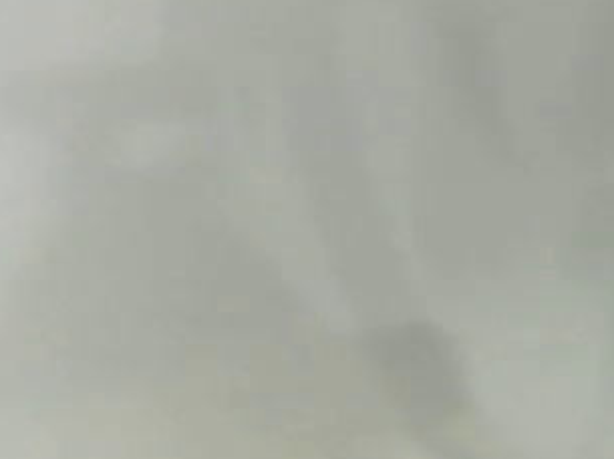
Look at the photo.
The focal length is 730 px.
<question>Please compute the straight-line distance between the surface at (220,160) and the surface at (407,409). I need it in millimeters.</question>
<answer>The distance is about 104mm.</answer>
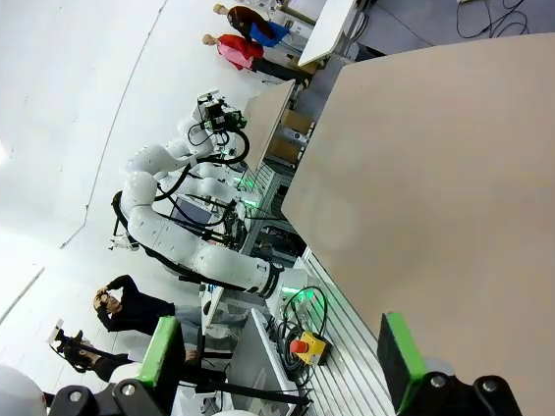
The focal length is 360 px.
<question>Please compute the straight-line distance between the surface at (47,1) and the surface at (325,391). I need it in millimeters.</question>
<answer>The distance is about 5643mm.</answer>
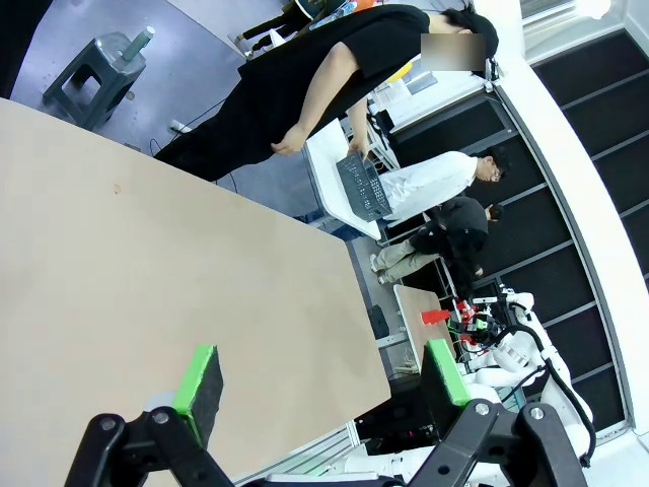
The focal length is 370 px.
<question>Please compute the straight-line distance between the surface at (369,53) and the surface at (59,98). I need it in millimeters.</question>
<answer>The distance is about 1381mm.</answer>
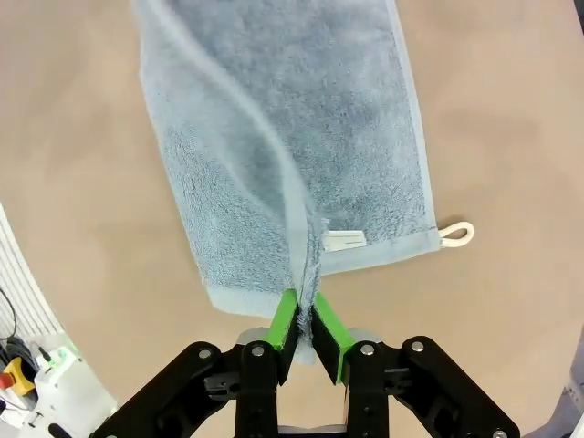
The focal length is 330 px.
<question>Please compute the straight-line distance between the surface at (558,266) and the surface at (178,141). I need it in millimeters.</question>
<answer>The distance is about 351mm.</answer>
